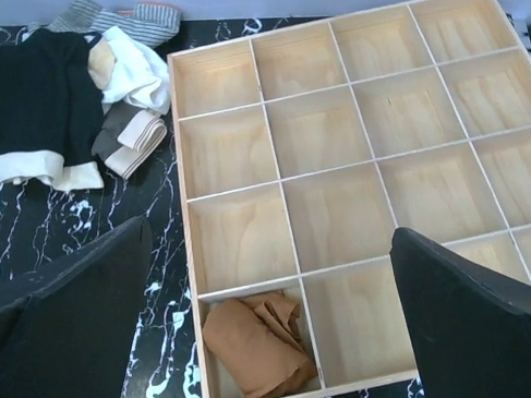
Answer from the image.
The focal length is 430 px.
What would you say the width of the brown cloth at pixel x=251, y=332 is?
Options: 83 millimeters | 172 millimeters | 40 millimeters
83 millimeters
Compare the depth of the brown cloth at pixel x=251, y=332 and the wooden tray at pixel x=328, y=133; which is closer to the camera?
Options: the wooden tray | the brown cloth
the brown cloth
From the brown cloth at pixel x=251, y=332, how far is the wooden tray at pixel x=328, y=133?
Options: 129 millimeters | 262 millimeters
262 millimeters
